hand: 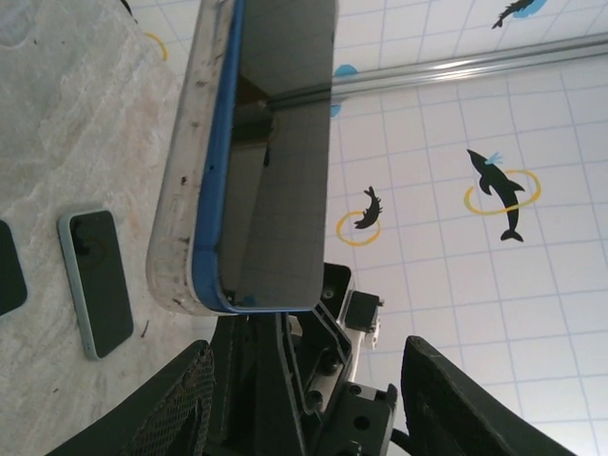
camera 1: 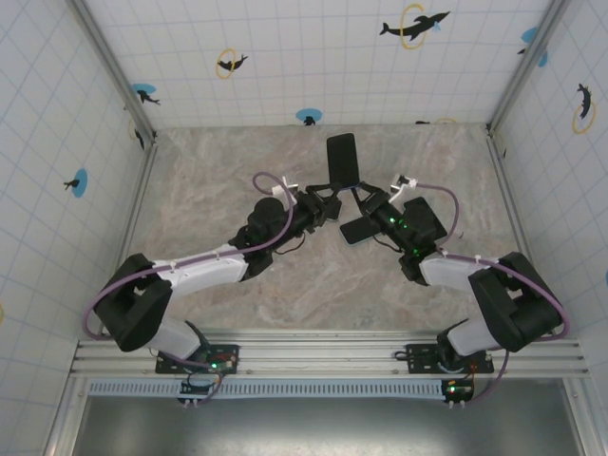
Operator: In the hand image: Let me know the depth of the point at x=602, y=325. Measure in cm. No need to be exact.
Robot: 61
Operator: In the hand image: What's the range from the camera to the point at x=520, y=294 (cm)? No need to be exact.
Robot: 63
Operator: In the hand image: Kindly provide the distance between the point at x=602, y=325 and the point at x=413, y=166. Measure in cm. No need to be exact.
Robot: 41
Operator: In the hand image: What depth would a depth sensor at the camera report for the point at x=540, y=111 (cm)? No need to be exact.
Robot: 70
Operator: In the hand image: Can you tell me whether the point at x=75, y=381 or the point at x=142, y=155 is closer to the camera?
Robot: point at x=75, y=381
